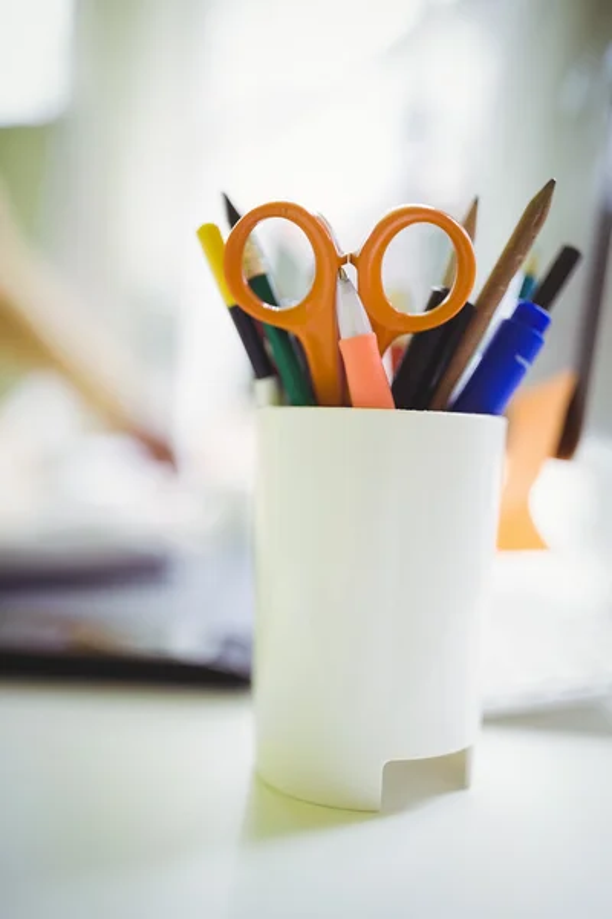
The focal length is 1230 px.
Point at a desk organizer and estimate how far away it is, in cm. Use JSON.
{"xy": [371, 595], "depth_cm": 36.2}
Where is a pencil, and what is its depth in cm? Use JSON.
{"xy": [494, 290], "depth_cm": 36.1}
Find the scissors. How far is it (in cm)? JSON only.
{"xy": [325, 284], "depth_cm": 35.7}
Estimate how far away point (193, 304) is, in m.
0.492
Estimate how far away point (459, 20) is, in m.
0.488
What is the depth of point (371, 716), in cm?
36.5
